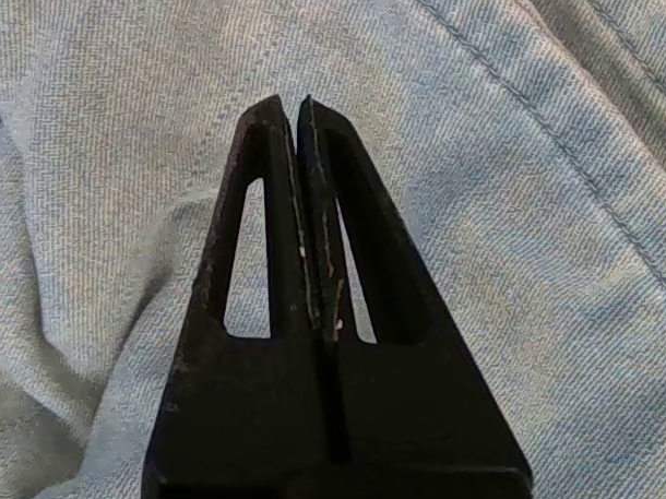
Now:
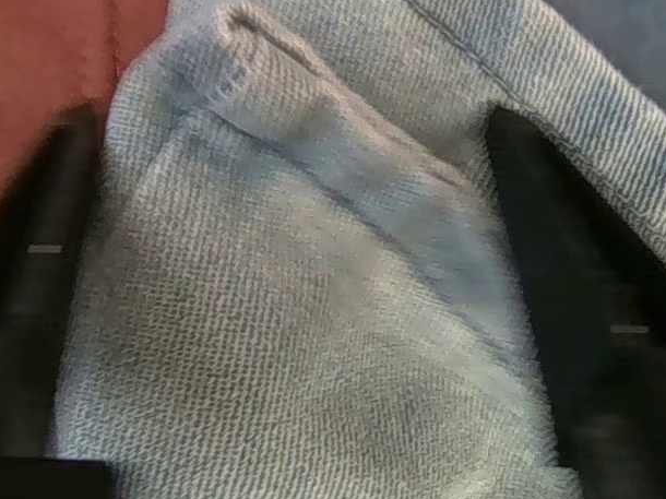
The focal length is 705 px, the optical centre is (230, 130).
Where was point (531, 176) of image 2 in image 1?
on the gripper
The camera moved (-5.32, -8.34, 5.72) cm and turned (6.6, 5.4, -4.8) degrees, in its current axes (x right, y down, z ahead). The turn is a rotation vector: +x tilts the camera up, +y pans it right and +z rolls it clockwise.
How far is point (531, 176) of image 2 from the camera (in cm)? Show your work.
In image 1: it moves with the camera, so can't triangulate
Depth by eye: about 9.7 cm
